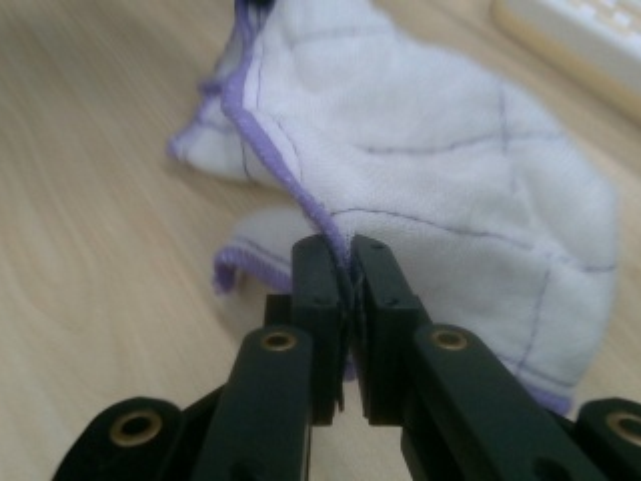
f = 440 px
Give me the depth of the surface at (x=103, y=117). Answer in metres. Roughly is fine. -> Close to 0.21 m.
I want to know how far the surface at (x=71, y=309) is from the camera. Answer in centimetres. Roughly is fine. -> Close to 16 cm.
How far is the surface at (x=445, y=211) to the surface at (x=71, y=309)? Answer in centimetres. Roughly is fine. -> I get 14 cm.
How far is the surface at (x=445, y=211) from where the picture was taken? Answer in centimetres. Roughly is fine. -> Its depth is about 12 cm.
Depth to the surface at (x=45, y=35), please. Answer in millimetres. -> Roughly 243 mm from the viewpoint.
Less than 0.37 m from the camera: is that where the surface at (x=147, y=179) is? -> Yep.
